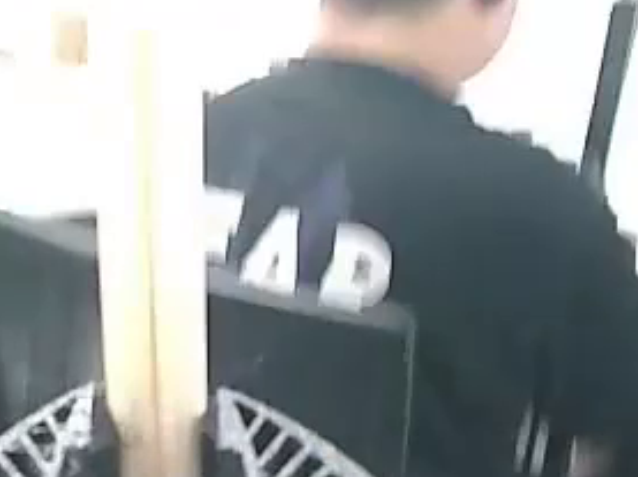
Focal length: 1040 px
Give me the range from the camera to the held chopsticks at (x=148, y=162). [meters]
0.12m
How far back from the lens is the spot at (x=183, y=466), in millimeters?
131mm
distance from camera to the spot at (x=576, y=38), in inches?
75in
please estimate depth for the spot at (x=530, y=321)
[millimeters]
817mm
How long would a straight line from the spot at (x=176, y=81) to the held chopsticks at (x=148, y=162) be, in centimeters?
1cm
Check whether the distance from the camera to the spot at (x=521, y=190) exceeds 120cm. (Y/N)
N
